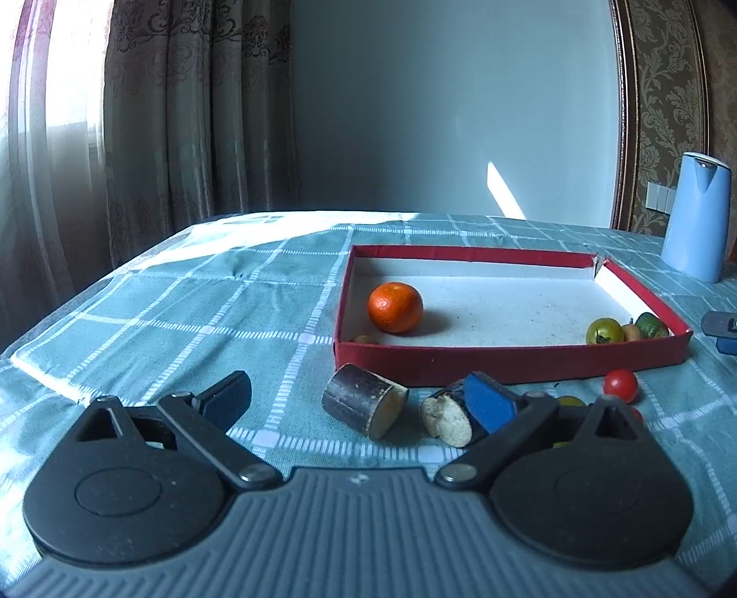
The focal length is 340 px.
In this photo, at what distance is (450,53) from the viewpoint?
3.167ft

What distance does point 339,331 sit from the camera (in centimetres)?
21.8

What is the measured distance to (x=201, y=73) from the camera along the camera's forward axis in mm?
724

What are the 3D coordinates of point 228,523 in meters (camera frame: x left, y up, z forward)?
(0.022, -0.038, 0.044)

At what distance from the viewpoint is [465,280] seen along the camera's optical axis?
359 millimetres

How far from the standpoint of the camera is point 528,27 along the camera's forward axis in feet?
2.692

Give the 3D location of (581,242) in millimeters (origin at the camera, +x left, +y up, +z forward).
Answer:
(-409, 91, 533)

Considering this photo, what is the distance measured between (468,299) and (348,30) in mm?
1245

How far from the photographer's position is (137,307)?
31.1 centimetres

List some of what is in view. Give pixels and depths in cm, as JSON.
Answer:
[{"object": "red tray", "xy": [506, 366], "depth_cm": 20.0}, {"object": "small brown fruit", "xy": [366, 340], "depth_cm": 21.7}, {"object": "green fruit", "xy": [652, 324], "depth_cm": 22.0}, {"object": "yellow-green tomato", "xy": [605, 331], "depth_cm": 21.6}]

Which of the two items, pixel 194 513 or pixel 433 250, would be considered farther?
pixel 433 250

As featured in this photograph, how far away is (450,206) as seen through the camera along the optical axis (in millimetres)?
1181

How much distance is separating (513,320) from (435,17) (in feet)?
3.972

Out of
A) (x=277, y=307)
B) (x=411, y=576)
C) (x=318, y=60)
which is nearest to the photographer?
(x=411, y=576)

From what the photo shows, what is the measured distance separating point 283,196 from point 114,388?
3.991 ft

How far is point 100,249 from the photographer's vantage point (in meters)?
0.641

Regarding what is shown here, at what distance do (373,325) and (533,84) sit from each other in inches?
44.11

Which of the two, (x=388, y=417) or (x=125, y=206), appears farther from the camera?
(x=125, y=206)
